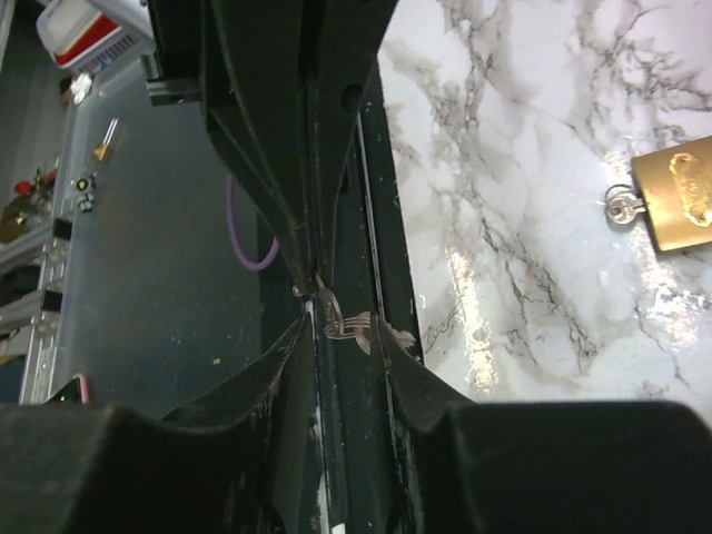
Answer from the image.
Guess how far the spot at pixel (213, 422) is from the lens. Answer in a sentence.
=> In camera coordinates, the spot at pixel (213, 422) has a depth of 0.066 m.
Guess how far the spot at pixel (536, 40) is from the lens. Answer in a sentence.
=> In camera coordinates, the spot at pixel (536, 40) has a depth of 0.357 m.
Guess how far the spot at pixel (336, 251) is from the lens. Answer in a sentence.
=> In camera coordinates, the spot at pixel (336, 251) has a depth of 0.408 m.
